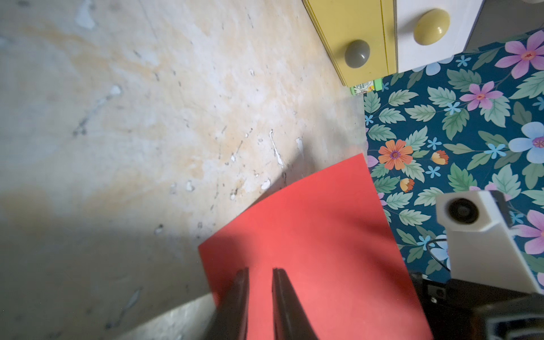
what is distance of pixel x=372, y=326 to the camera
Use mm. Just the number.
119
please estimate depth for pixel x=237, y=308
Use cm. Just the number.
6.7
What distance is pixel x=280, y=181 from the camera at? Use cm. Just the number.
14.0
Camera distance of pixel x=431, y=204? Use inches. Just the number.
21.4
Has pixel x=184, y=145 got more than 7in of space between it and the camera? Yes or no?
No
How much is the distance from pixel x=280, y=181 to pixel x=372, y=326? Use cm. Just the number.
10.4
